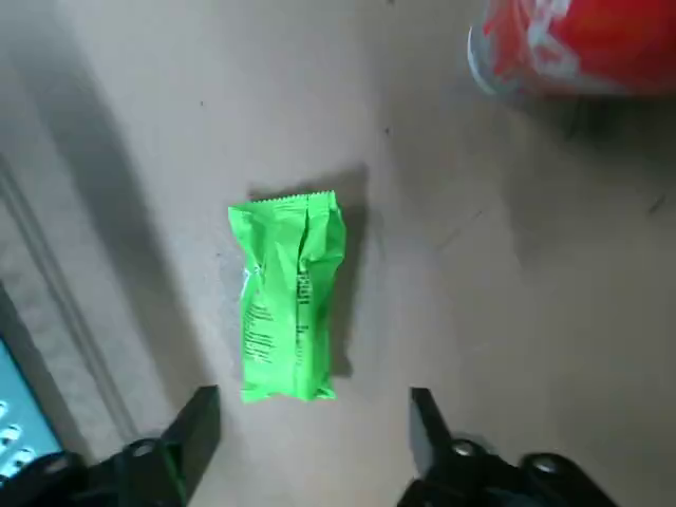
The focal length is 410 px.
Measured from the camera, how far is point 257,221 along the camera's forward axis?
203 mm

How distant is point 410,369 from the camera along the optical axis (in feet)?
0.784

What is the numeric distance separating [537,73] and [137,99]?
0.189 m

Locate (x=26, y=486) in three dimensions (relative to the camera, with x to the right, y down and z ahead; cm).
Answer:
(-6.8, 5.0, 8.9)

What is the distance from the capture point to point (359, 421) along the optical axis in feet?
0.844

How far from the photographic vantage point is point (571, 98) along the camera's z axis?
0.592ft

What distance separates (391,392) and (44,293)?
0.230m

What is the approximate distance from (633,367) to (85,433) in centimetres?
36.2

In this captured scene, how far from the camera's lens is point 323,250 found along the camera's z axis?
0.635ft

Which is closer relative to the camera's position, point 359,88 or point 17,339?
point 359,88

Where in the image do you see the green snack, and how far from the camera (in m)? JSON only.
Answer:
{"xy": [287, 295], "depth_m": 0.198}

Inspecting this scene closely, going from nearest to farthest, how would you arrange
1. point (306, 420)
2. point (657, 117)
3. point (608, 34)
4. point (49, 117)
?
point (608, 34) → point (657, 117) → point (49, 117) → point (306, 420)

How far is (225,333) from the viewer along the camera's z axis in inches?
9.89

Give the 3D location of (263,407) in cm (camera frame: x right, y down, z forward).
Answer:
(-4.9, 9.9, 26.5)

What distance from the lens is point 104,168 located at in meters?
0.227

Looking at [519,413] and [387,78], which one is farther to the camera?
[519,413]

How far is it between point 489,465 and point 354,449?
187mm

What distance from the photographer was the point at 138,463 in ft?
0.314
